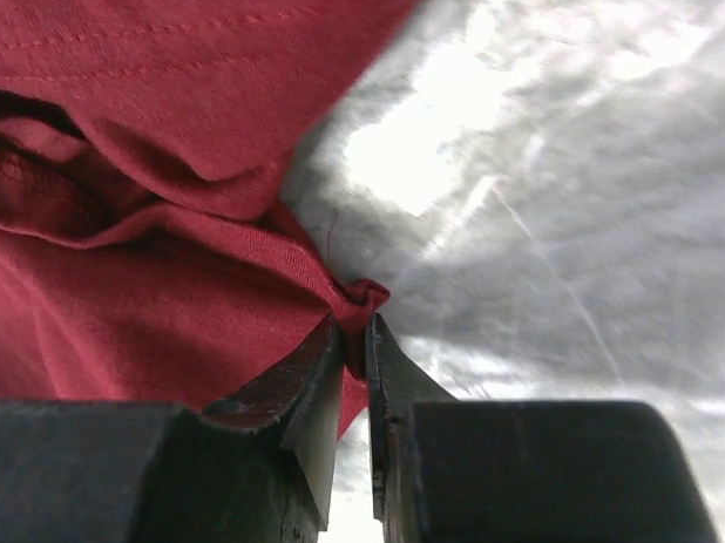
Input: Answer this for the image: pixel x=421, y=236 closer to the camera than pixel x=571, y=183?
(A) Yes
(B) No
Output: B
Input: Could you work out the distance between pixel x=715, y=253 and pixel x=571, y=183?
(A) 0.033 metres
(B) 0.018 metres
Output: A
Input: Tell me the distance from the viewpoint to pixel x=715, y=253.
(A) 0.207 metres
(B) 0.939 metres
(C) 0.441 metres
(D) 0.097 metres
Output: D
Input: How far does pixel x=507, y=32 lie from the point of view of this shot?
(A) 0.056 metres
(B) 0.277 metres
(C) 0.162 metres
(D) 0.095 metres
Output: D
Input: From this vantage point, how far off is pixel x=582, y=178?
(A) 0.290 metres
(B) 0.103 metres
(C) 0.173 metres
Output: B
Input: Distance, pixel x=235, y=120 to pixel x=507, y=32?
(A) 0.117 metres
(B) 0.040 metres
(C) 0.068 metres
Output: C
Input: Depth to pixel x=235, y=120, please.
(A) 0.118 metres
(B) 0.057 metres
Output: A
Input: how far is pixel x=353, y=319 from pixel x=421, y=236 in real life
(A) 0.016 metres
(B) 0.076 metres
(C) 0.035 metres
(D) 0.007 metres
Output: C
